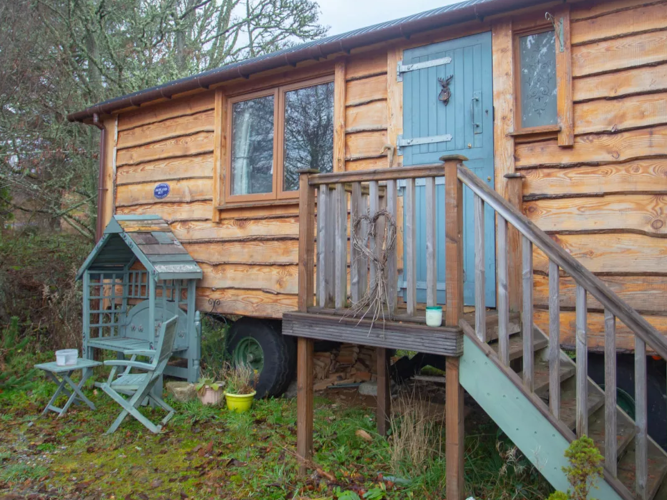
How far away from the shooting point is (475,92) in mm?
4523

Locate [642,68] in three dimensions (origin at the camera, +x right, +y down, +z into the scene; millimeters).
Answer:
(2197, -1291, 3794)

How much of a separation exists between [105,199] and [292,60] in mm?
3796

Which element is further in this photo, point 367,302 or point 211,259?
point 211,259

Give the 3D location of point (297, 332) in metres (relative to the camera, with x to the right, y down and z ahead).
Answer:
(-0.26, 0.58, 4.00)

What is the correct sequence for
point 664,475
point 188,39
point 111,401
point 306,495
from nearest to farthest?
point 664,475, point 306,495, point 111,401, point 188,39

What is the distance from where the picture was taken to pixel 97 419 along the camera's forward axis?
17.7 feet

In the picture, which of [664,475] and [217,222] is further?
[217,222]

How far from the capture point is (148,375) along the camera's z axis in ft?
16.8

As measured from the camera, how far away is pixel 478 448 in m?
4.20

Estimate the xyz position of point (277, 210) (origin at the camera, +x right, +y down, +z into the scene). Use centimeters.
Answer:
(-58, -42, 578)

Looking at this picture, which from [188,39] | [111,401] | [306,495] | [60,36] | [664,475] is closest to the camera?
[664,475]

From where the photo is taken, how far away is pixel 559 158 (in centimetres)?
411

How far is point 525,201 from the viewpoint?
4245 mm

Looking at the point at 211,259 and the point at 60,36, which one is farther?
the point at 60,36

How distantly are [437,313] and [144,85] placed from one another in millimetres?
8827

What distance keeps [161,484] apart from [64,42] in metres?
8.53

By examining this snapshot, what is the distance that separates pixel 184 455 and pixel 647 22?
475 centimetres

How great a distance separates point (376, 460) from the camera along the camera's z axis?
13.9 ft

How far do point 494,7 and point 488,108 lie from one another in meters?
0.78

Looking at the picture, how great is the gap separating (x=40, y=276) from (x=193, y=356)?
12.1 ft

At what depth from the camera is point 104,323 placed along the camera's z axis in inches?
271

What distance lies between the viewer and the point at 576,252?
13.2 feet
